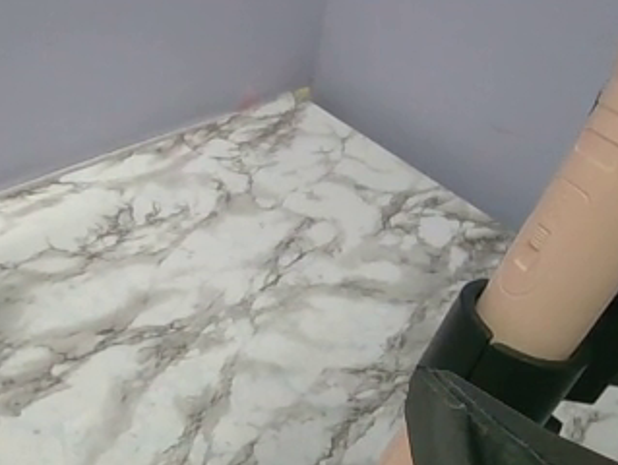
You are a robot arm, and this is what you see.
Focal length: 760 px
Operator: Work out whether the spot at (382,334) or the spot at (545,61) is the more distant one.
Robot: spot at (545,61)
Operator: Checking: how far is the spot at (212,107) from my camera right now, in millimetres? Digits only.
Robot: 877
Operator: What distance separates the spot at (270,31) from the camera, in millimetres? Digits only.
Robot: 883
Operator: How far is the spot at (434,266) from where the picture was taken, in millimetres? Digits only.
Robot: 747
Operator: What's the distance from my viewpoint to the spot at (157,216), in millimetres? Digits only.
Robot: 721
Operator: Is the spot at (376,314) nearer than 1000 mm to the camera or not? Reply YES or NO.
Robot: YES.
